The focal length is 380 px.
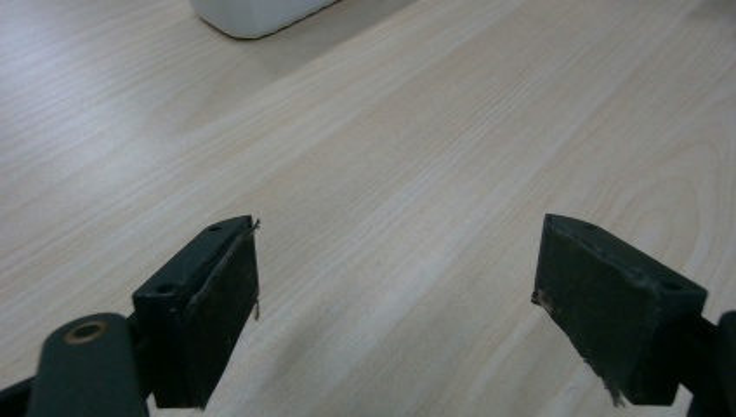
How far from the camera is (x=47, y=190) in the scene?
0.157 meters

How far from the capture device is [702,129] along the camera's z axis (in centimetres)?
17.6

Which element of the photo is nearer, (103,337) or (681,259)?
(103,337)

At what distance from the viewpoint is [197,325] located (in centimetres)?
6.7

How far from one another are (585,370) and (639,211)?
73mm

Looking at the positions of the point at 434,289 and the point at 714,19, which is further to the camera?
the point at 714,19

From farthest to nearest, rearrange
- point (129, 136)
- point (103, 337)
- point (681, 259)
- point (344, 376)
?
1. point (129, 136)
2. point (681, 259)
3. point (344, 376)
4. point (103, 337)

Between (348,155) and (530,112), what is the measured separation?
0.304 ft

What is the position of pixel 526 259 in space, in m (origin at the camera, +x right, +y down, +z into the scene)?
(0.058, 0.019, 0.138)

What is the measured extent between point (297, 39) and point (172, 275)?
0.189 metres

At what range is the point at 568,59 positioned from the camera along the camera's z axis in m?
0.208

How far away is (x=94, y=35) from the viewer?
0.226 meters

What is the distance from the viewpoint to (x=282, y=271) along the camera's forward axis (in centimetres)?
13.6

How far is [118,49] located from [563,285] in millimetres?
255

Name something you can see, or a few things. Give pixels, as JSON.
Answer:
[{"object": "container", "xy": [257, 16]}]

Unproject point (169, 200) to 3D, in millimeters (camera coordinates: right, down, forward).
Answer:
(-82, -3, 154)

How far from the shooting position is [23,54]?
21.4 cm

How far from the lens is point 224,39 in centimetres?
22.2
